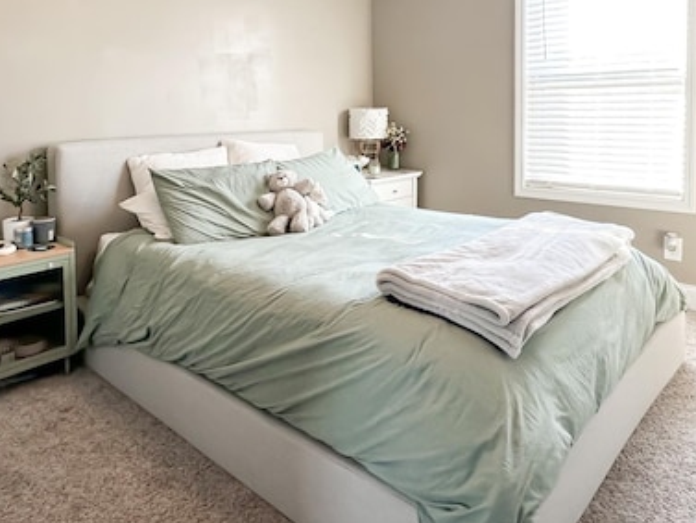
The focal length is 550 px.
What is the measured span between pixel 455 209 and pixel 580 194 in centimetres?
104

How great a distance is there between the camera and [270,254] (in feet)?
7.71

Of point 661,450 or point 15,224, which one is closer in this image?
point 661,450

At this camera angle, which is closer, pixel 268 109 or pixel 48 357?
pixel 48 357

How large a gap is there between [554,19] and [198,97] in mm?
2378

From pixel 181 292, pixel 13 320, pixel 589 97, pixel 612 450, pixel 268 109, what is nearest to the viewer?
pixel 612 450

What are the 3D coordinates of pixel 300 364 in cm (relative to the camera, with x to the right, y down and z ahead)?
(-13, 30, 172)

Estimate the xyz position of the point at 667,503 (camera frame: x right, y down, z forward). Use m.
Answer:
(1.02, 0.76, 1.71)

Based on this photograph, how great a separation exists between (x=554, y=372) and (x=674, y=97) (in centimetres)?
240

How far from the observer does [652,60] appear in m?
2.99

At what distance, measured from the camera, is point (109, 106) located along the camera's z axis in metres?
3.24

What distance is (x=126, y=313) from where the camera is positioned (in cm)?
258

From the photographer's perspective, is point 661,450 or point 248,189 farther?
point 248,189

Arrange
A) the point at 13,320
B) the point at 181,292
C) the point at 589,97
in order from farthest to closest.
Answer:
the point at 589,97
the point at 13,320
the point at 181,292

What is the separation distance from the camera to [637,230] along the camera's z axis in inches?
129

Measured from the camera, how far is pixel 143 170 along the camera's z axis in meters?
3.09

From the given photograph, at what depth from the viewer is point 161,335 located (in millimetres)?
2338

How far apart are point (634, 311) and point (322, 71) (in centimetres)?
311

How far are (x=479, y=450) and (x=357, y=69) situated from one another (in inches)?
151

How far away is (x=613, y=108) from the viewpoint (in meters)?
3.23

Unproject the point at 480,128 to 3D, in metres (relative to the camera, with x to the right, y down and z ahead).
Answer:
(1.00, -1.00, 3.94)

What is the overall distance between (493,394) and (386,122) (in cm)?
340

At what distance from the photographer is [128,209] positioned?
9.84 ft
